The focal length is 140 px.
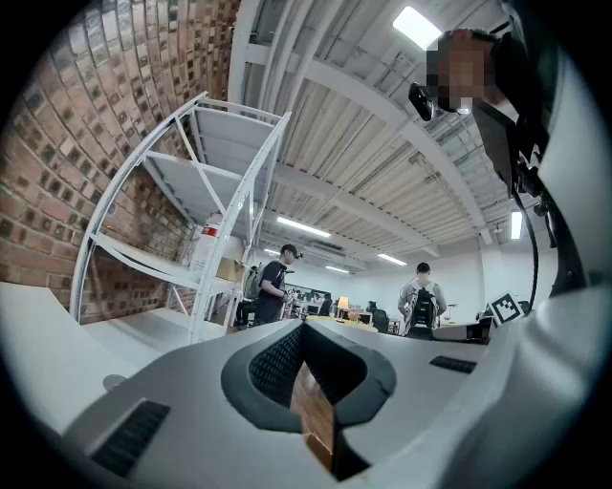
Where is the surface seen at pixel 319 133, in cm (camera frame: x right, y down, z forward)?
(18.5, -145.2, 166.5)

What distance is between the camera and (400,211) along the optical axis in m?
2.747

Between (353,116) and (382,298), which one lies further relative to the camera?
(382,298)

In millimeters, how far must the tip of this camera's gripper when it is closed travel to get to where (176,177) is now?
899

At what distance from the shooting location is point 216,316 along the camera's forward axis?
110.08 inches

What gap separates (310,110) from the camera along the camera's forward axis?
139.2 cm

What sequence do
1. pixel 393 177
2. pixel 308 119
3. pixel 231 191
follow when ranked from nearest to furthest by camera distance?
1. pixel 231 191
2. pixel 308 119
3. pixel 393 177

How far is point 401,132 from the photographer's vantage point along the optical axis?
3.517 ft

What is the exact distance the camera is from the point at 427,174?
5.712 ft

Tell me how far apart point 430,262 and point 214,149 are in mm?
5584

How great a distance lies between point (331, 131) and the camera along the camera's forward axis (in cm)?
160.4

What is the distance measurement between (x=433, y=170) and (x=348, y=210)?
5.279 feet

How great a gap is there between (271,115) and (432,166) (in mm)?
2316

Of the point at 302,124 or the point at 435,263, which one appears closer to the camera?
the point at 302,124

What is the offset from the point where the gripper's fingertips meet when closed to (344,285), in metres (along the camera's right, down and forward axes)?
(1.348, 1.476, 4.754)

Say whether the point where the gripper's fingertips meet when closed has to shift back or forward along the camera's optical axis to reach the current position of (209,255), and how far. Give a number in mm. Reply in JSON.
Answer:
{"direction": "forward", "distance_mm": 276}

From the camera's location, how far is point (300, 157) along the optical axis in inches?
82.59

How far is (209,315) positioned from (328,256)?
11.940ft

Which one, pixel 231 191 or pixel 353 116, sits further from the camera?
pixel 353 116

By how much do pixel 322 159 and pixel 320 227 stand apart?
2342 mm

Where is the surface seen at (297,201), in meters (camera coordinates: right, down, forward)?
(-0.186, -0.930, 3.230)

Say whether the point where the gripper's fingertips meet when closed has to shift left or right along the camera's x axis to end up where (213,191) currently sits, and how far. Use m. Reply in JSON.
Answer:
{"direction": "left", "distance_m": 0.332}

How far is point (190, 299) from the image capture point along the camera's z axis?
1.535 metres

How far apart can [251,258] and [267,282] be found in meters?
3.443

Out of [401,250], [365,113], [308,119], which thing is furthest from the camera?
[401,250]

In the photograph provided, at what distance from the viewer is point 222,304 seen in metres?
3.600

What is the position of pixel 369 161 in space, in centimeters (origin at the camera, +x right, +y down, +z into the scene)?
(94.0, -118.3, 188.4)
